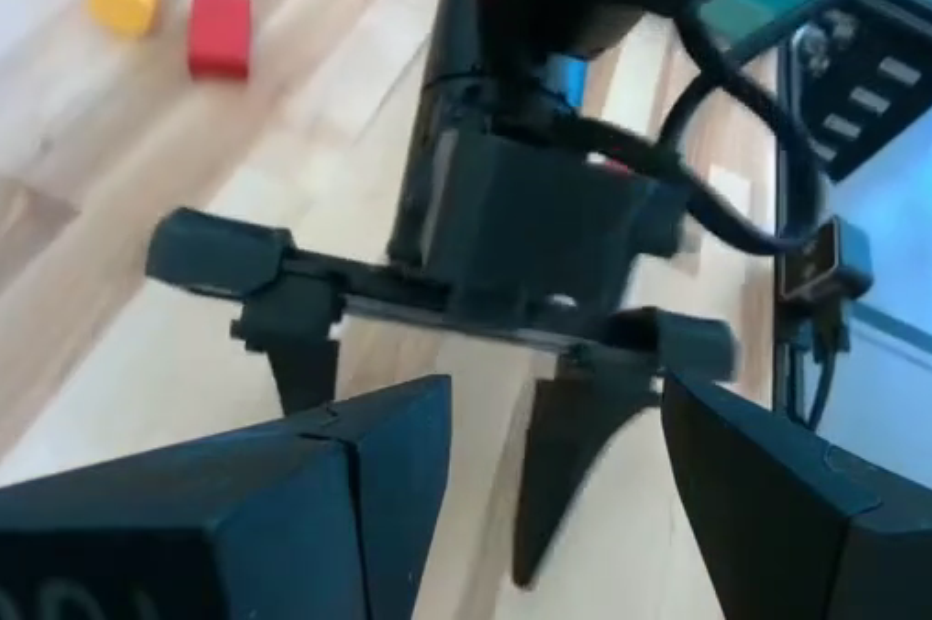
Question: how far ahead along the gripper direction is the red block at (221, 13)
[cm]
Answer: 27.8

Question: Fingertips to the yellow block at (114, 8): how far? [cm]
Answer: 35.0

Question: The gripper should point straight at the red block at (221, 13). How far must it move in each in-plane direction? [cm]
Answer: left: 17.3, up: 9.3

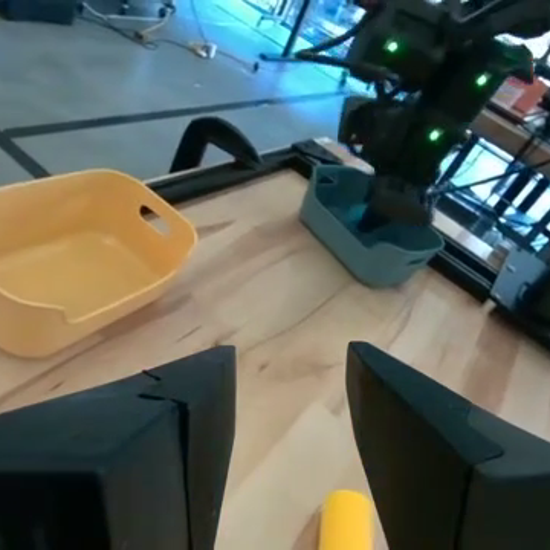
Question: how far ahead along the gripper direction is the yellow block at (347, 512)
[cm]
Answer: 12.0

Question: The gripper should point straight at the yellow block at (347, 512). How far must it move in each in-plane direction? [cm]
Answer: right: 4.7, down: 16.2

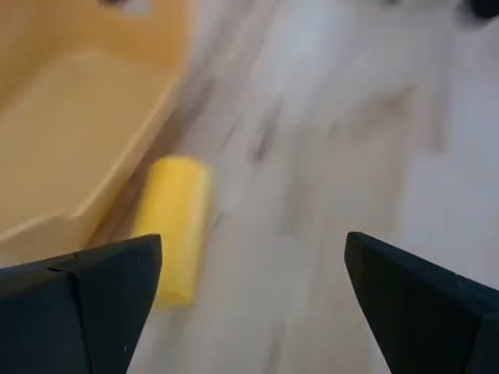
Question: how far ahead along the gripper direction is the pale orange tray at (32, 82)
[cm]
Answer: 10.9

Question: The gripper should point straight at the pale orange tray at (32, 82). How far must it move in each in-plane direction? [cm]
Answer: left: 12.2, up: 4.8

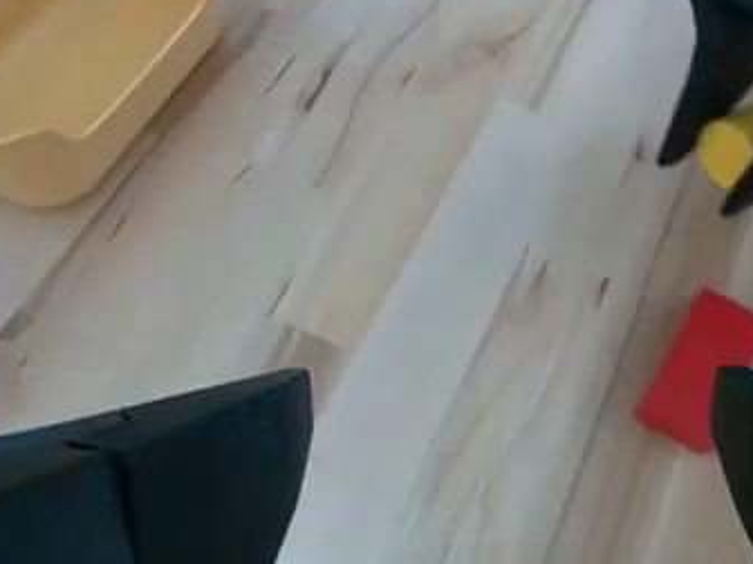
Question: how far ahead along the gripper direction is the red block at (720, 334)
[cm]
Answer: 16.5

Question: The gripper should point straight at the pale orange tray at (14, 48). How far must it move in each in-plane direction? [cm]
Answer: left: 21.8, up: 4.1

